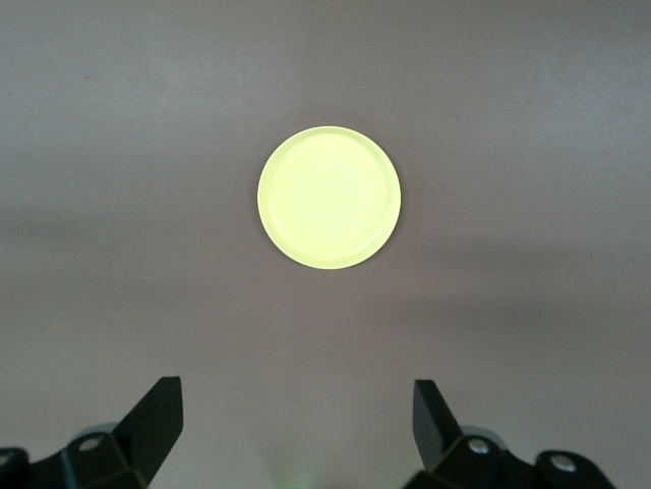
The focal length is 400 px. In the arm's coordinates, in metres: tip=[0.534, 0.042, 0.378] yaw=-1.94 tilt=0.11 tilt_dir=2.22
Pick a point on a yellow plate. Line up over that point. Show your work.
Yellow plate: at (329, 188)
Spot straight below the gripper: (333, 231)
Error right in the picture ≈ -0.006 m
Error up in the picture ≈ 0.057 m
Picture right, in the arm's axes = (cos(yaw), sin(yaw)) = (cos(-1.94), sin(-1.94)) = (-0.361, -0.933)
Picture up, in the arm's axes = (-sin(yaw), cos(yaw)) = (0.933, -0.361)
Move = error right × picture right + error up × picture up = -0.006 × (-0.361, -0.933) + 0.057 × (0.933, -0.361) = (0.055, -0.015) m
Target = tip + move = (0.534, 0.042) + (0.055, -0.015) = (0.589, 0.027) m
Length of the move = √(0.055² + (-0.015)²) = 0.057 m
Lined up already (within 0.02 m)? 0.057 ≥ 0.02, so no
